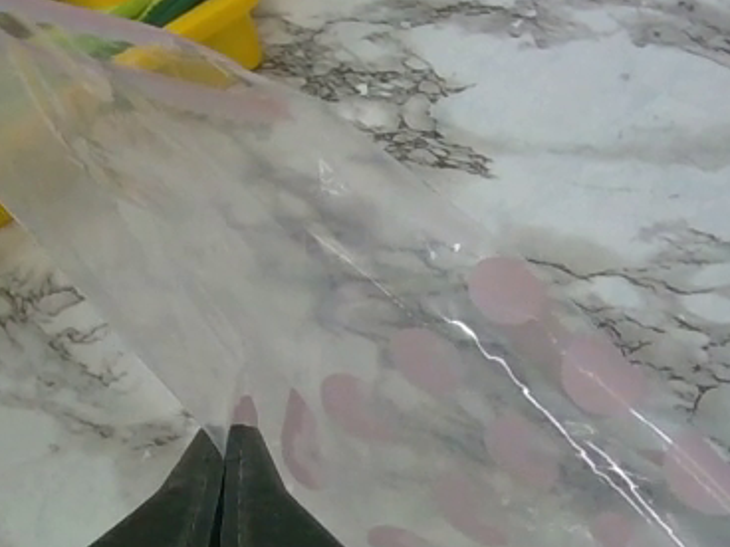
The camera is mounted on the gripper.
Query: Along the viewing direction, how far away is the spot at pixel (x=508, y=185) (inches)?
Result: Estimated at 15.3 inches.
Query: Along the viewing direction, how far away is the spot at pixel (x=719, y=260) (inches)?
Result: Estimated at 13.9 inches.
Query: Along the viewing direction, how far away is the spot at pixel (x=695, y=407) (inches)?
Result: Estimated at 12.7 inches.
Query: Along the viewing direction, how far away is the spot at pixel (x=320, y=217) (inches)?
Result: Estimated at 15.8 inches.
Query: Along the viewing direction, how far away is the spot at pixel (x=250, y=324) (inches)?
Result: Estimated at 15.0 inches.
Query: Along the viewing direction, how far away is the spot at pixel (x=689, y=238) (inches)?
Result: Estimated at 14.1 inches.
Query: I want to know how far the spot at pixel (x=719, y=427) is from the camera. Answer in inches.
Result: Estimated at 12.5 inches.
